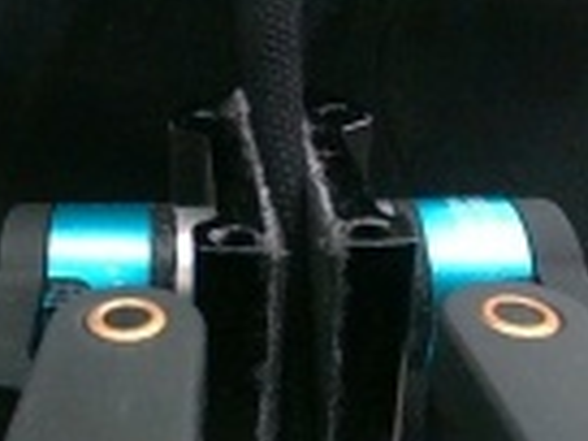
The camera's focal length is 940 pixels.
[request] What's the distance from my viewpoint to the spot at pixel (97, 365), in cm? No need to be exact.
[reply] 7 cm
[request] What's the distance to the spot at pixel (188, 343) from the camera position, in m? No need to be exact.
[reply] 0.07 m
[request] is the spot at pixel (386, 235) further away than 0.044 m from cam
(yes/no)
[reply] yes
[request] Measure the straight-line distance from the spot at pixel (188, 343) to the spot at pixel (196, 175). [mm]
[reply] 41 mm
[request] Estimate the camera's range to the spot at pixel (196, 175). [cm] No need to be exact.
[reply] 11 cm
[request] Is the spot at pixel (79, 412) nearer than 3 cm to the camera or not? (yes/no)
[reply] no
